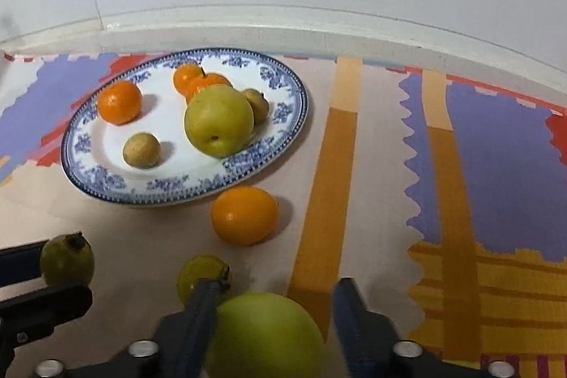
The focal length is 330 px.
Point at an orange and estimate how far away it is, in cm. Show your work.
Position in the image: (244, 215)
Endpoints: (210, 216), (280, 216)
Apparent size = 280 − 210 = 70 px
Real size ≈ 3.9 cm
Depth = focal length × real size / apparent size = 330 × 3.9 / 70 = 18.4 cm
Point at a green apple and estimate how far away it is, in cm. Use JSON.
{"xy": [265, 346], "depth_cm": 10.3}
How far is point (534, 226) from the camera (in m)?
0.19
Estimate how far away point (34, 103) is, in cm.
32.7
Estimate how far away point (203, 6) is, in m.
0.32
